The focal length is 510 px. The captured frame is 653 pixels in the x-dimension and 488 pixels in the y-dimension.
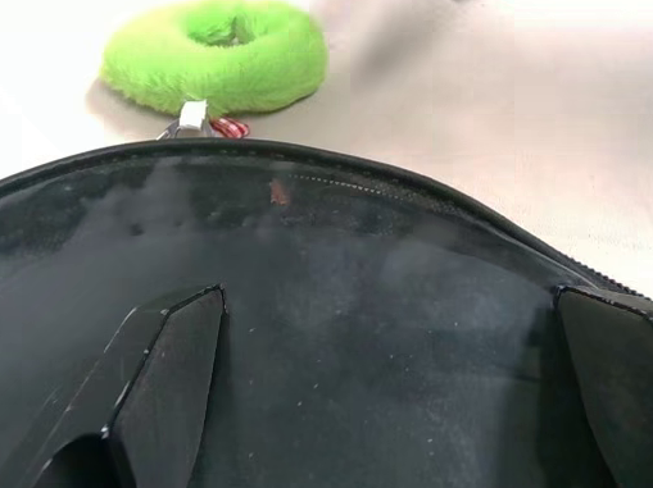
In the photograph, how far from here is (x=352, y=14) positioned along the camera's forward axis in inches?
8.09

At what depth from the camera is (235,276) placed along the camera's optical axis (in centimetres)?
11.0

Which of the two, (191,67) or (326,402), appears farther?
(191,67)

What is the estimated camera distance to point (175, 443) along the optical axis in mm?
75

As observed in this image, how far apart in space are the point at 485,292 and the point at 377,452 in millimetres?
40

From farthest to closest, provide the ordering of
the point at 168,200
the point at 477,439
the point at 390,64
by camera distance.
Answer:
the point at 390,64 → the point at 168,200 → the point at 477,439

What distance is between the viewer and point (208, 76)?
15.5 cm

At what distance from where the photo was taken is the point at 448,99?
0.17 metres

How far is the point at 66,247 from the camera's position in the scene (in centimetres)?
11.5

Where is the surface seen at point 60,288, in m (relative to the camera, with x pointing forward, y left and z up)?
(0.109, 0.056, -0.010)

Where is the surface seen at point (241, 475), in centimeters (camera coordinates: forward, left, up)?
(8.6, 1.4, -4.0)

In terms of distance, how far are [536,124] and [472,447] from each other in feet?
0.38

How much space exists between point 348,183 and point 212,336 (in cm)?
4.8

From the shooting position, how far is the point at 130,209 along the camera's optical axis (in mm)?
120

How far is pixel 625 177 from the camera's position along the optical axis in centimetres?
14.6

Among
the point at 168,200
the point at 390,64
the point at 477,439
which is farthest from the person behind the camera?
the point at 390,64

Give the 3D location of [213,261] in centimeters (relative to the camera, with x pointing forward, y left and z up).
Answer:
(11.2, 2.5, -0.4)

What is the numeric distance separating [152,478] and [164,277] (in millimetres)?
52

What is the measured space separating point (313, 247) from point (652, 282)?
0.279 feet

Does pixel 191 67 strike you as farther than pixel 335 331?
Yes

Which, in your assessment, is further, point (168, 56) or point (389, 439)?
point (168, 56)

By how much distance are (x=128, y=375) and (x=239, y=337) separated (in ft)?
0.12

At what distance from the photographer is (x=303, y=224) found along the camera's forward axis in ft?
0.39
